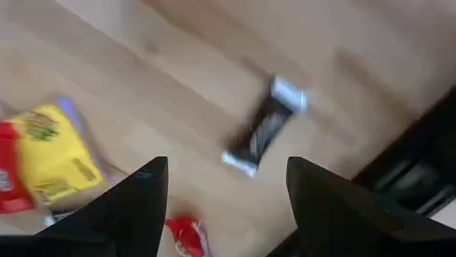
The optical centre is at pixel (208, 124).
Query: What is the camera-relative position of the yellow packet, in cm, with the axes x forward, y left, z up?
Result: [25.1, 12.0, -4.1]
